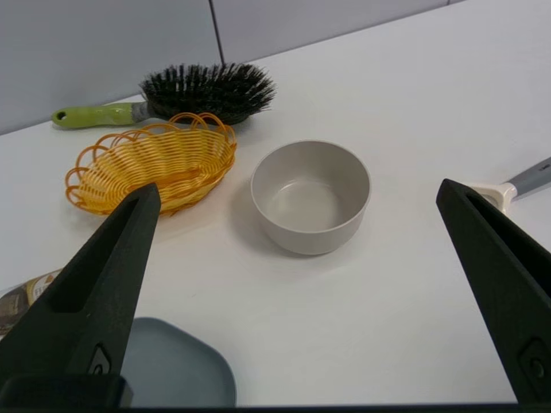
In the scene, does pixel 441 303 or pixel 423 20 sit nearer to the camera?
pixel 441 303

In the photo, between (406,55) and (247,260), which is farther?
(406,55)

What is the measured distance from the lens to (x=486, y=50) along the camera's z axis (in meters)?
0.551

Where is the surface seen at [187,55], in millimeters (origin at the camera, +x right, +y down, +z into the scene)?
(-127, -217, 532)

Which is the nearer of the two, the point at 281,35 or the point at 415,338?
the point at 415,338

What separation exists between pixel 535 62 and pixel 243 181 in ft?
1.486

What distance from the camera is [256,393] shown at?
295mm

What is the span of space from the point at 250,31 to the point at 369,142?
0.250 metres

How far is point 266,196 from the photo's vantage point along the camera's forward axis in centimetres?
38.9

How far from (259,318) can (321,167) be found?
0.168 meters

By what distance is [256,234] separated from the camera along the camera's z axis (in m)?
0.386

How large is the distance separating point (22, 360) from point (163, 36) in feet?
1.702

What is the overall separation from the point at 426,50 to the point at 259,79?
11.49 inches

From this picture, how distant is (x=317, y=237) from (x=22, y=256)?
0.316 m

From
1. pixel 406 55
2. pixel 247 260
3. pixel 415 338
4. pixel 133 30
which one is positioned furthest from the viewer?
pixel 406 55

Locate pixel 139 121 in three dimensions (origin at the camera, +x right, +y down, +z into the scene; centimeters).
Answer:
(-18.0, -11.2, 48.8)

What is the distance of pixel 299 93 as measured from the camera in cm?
52.0

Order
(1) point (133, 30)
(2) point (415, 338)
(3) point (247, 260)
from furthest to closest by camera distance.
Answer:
1. (1) point (133, 30)
2. (3) point (247, 260)
3. (2) point (415, 338)

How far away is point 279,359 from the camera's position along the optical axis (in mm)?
309

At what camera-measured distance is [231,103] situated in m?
0.428

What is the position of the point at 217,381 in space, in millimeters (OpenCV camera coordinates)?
(-47, 142, 297)

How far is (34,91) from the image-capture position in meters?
0.491

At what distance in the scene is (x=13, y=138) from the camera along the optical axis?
50.8 cm
